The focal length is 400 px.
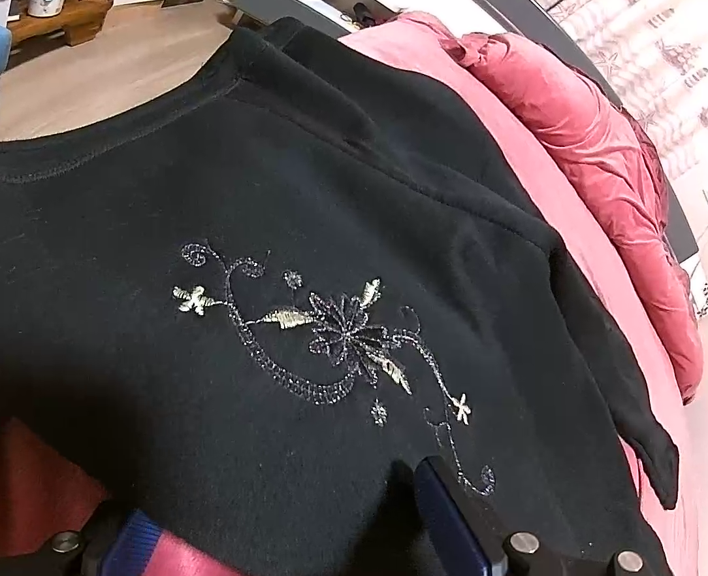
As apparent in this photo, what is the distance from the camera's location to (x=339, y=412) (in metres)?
0.13

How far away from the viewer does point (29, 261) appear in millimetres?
96

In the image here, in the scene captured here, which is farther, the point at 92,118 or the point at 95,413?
the point at 92,118

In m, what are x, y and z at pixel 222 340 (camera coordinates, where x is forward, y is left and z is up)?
(0.122, 0.042, -0.016)

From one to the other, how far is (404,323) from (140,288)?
10.9 cm

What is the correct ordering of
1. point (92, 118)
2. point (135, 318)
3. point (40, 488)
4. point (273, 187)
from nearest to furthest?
point (40, 488) < point (135, 318) < point (273, 187) < point (92, 118)

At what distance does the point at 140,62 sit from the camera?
93.6 centimetres

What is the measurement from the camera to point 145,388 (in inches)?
3.90

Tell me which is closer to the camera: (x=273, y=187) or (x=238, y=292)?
(x=238, y=292)

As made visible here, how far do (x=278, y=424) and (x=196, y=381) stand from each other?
0.094ft

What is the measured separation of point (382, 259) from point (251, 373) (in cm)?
9.3

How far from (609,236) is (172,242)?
4.039 ft

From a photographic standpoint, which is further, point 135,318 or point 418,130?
point 418,130

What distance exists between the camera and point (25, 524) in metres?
0.06

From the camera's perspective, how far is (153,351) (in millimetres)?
106

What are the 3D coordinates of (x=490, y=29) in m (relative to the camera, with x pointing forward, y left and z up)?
(1.307, -0.582, 1.052)

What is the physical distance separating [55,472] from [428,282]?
177 mm

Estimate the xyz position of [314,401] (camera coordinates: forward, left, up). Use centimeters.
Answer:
(12.7, 1.3, -3.7)

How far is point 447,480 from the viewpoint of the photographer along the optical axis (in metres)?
0.10

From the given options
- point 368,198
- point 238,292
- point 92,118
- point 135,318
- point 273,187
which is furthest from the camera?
point 92,118

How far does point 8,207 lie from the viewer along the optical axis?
10.0 centimetres

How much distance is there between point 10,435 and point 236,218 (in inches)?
4.53

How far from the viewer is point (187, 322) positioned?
0.385 feet
